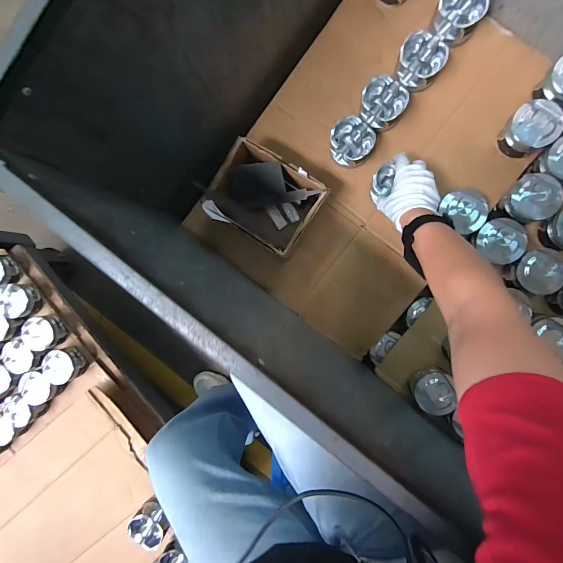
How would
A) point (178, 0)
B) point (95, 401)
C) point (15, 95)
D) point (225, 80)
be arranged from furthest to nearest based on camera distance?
1. point (95, 401)
2. point (225, 80)
3. point (178, 0)
4. point (15, 95)

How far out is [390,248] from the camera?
0.635m

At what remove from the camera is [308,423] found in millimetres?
264

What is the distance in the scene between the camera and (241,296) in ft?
1.449

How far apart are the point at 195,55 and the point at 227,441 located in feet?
2.223

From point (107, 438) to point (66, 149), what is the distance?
68.8 centimetres

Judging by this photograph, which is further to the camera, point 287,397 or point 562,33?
point 562,33

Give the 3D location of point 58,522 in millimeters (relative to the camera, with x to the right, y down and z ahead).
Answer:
(-578, 627, 772)

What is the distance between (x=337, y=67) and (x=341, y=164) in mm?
208

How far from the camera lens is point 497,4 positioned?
582mm

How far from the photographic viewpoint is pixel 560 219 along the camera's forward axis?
0.566 meters

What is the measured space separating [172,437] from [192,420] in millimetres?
59

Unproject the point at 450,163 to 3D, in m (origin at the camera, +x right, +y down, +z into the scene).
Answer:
(0.349, -0.244, 0.642)

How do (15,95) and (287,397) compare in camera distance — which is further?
(15,95)

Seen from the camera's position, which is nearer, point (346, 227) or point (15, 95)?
point (15, 95)

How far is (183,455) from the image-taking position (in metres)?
0.490

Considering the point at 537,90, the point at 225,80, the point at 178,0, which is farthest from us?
the point at 537,90

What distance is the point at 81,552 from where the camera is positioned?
0.763 meters

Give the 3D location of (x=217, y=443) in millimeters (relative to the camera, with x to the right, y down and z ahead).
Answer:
(-119, 301, 559)

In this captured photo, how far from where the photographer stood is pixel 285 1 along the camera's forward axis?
0.523 metres

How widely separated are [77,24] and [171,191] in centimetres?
26.1

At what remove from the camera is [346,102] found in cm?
65.8
